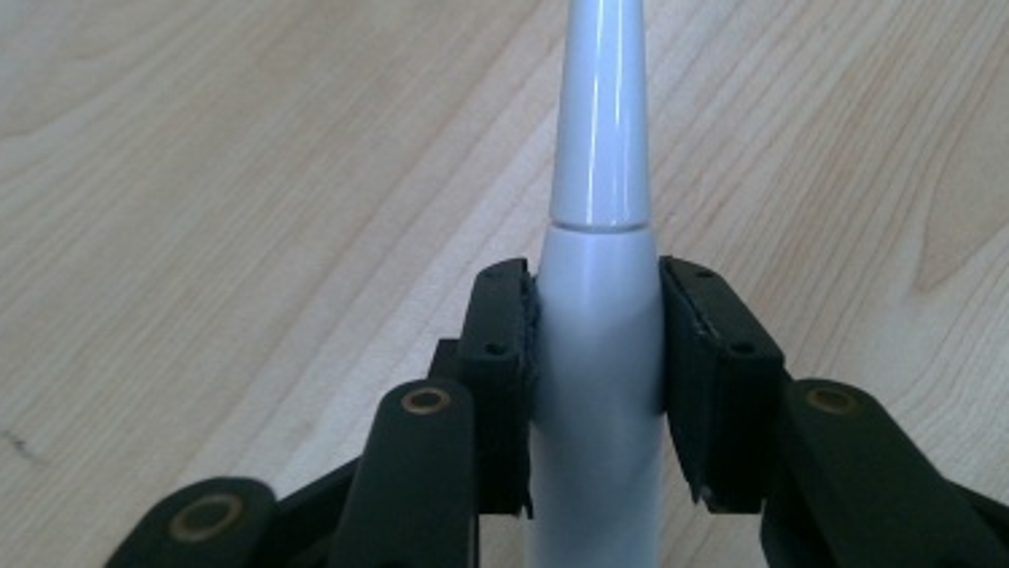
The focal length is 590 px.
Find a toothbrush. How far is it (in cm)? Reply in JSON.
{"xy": [598, 418], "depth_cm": 9.2}
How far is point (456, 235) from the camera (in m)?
0.16
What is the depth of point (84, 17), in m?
0.18
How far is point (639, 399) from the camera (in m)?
0.09
